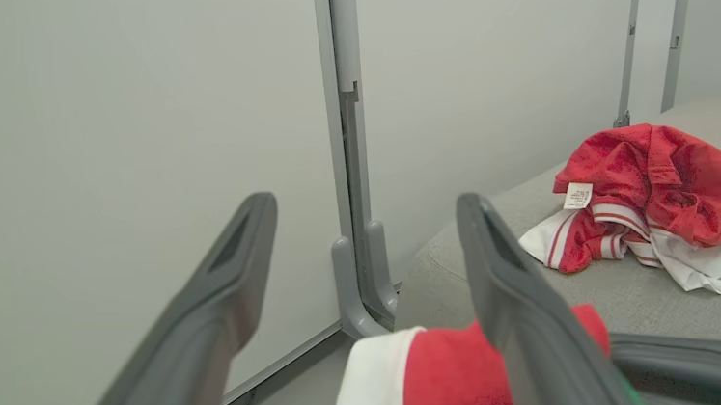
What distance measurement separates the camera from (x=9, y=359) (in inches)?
21.12

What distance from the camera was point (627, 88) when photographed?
4.393 feet

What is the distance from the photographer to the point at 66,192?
52.8 cm

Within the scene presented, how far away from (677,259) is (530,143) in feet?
2.44

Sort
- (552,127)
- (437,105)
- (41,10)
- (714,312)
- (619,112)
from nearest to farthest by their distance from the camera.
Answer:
1. (714,312)
2. (41,10)
3. (437,105)
4. (552,127)
5. (619,112)

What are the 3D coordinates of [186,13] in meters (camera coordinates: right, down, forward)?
(-0.207, -0.226, 0.555)

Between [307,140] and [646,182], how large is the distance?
460mm

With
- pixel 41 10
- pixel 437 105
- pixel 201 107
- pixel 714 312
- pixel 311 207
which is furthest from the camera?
pixel 437 105

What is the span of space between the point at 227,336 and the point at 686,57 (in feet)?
4.83

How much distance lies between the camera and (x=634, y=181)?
437 millimetres

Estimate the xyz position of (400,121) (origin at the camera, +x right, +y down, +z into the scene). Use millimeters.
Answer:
(73, -145, 833)

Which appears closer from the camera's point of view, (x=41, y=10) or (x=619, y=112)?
(x=41, y=10)

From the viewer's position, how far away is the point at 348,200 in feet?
2.76

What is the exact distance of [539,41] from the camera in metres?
1.03

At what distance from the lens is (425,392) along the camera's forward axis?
0.11 metres

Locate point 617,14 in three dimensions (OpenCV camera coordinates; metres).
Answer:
(0.717, -0.523, 1.237)

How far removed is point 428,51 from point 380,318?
50.9 centimetres

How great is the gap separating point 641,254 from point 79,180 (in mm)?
598

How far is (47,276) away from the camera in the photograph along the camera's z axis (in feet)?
1.77

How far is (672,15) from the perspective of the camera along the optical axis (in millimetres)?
1170

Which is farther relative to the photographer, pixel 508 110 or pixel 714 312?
pixel 508 110

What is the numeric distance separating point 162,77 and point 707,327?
60.8cm

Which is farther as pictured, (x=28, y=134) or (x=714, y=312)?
(x=28, y=134)
